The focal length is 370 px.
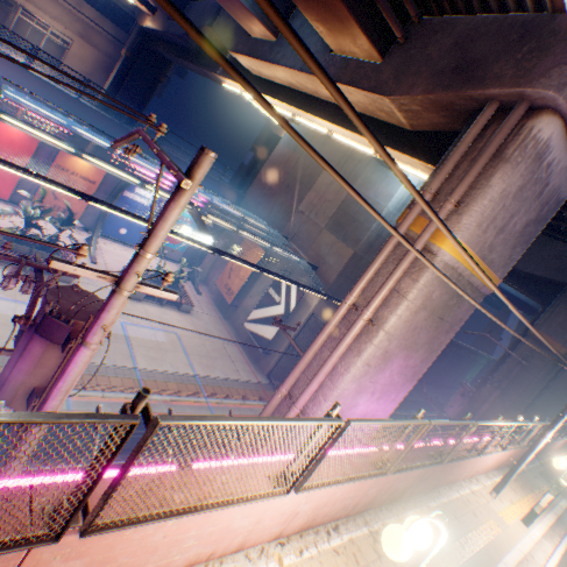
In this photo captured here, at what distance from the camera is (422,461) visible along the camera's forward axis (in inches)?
288

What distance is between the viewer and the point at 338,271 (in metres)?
20.9

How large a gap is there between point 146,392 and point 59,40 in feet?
151

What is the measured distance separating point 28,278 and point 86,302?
233 centimetres

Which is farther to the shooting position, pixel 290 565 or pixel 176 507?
pixel 290 565

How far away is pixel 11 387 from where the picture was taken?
5.34m

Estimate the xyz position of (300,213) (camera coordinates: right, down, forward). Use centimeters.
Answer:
(121, -470, 2425)

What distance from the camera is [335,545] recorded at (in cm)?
607

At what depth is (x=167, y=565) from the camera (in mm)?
4196

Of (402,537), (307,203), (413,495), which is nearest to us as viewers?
(402,537)

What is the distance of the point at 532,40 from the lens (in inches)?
242

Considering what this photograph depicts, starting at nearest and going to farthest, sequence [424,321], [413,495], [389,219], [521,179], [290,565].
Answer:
[290,565]
[521,179]
[424,321]
[413,495]
[389,219]

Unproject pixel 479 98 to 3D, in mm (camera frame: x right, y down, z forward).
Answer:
(3829, -3630, 6802)

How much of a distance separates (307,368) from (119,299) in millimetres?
5011

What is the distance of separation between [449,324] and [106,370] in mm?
13058

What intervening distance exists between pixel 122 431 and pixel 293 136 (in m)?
2.27

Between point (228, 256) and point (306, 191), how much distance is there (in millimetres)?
12070

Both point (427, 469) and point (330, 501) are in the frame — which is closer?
point (330, 501)

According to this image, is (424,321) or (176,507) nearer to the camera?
(176,507)

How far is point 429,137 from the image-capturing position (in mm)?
8807

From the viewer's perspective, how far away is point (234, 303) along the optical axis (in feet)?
84.9

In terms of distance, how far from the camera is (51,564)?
317 centimetres

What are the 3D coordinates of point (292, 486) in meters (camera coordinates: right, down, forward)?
(0.13, 2.39, 4.66)
